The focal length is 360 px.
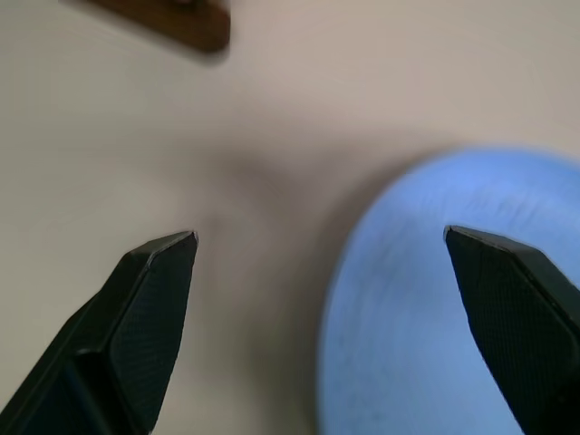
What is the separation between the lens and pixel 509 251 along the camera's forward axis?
0.074 meters

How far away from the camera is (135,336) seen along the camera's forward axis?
6.4cm

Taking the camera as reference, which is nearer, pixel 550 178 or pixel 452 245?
pixel 452 245

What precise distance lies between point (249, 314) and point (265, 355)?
1.6cm

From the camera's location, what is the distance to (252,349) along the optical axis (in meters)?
0.130

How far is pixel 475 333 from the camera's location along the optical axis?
8.6cm

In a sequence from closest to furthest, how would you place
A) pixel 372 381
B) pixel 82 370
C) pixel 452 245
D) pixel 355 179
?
pixel 82 370, pixel 452 245, pixel 372 381, pixel 355 179

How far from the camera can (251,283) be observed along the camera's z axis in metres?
0.142

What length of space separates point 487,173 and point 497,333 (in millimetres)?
124

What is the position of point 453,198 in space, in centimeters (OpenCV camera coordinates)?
(8.1, -0.9, 17.1)

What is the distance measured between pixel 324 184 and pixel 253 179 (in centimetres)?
3.4

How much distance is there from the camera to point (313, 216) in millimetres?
163

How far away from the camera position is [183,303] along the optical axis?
0.089 metres

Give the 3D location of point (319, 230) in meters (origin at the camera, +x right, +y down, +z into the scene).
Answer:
(0.015, 0.006, 0.160)

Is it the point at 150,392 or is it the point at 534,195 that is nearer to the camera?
the point at 150,392

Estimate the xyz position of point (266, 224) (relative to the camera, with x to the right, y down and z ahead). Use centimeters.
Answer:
(-0.8, 0.3, 15.6)

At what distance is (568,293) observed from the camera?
0.209ft

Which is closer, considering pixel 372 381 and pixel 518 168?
pixel 372 381

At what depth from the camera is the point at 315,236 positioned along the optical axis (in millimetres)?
158

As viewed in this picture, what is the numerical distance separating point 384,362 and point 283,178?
0.090 metres

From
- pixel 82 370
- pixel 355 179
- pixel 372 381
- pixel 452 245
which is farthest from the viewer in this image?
pixel 355 179

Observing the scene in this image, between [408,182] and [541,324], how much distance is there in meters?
0.106

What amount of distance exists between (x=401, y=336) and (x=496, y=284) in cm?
7.4
